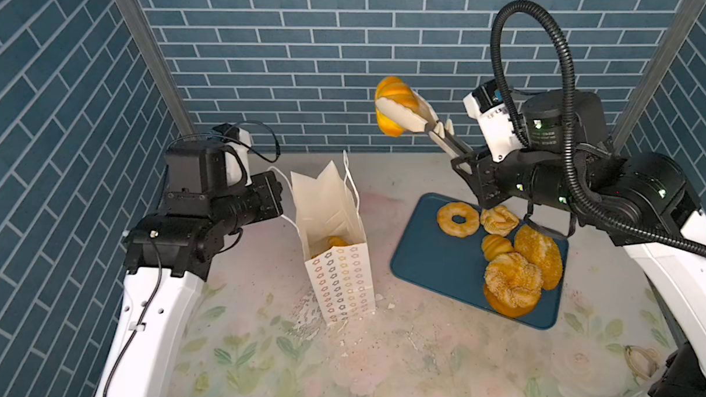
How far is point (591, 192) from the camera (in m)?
0.394
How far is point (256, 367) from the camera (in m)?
0.862
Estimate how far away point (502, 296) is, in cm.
86.9
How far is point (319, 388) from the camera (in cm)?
83.9
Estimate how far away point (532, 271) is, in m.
0.897
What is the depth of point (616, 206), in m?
0.382
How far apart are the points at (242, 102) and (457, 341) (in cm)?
81.1
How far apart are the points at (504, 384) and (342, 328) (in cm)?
34.5
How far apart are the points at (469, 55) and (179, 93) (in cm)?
75.2
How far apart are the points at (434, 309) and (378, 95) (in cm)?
49.8
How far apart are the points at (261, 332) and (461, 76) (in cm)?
75.8
